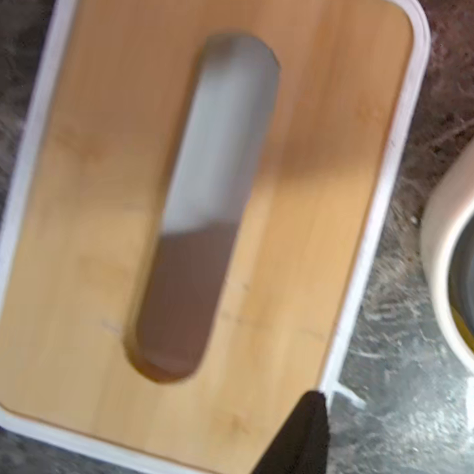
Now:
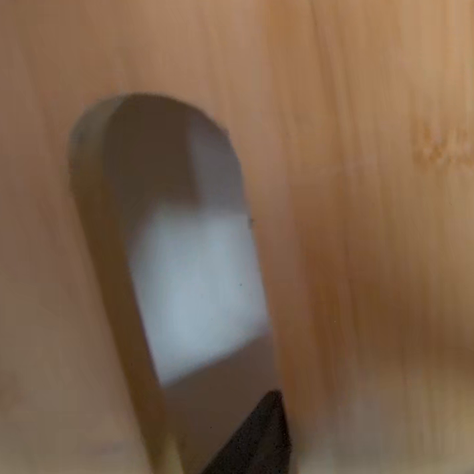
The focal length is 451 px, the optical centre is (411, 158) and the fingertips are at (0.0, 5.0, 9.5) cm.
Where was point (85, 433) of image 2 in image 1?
[122, 194]
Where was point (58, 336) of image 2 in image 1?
[141, 132]
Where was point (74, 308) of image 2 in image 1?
[159, 121]
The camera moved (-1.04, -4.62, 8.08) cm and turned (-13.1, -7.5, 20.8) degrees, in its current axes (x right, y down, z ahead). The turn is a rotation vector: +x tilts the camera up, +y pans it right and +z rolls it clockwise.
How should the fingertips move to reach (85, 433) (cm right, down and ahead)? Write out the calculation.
Match in image 1: (122, 194)
Lens distortion: small
Corrected for the turn = (122, 194) rotated by (13.1, 7.5, -20.8) degrees = (213, 176)
Disparity in y = 176 − 433 = -257 px
Pixels from centre = 176 − 158 = 18 px
Depth = (focal length × move down − pixels from centre × move ahead) / disparity = (451 × (-4.62) − 18 × 8.08) / (-257) = (-2083.62 − 145.44) / (-257) = -2229.06 / (-257) = 8.7 cm
Right of the camera ≈ -6.2 cm
Down from the camera ≈ 5.0 cm
From the fingertips = (right, down, depth) − fingertips = (-6.2, 5.0, 8.7) − (0.0, 5.0, 9.5) = (-6.2, 0.0, -0.8) cm
Between the fingers? no
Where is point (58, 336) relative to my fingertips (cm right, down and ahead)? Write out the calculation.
Match in image 1: (141, 132)
Lens distortion: small
Corrected for the turn = (141, 132) rotated by (13.1, 7.5, -20.8) degrees = (201, 117)
Disparity in y = 117 − 336 = -219 px
Pixels from centre = 117 − 158 = -41 px
Depth = (focal length × move down − pixels from centre × move ahead) / disparity = (451 × (-4.62) − (-41) × 8.08) / (-219) = (-2083.62 − (-331.28)) / (-219) = -1752.34 / (-219) = 8.0 cm
Right of the camera ≈ -6.3 cm
Down from the camera ≈ 3.0 cm
From the fingertips = (right, down, depth) − fingertips = (-6.3, 3.0, 8.0) − (0.0, 5.0, 9.5) = (-6.3, -2.0, -1.5) cm
Between the fingers? no
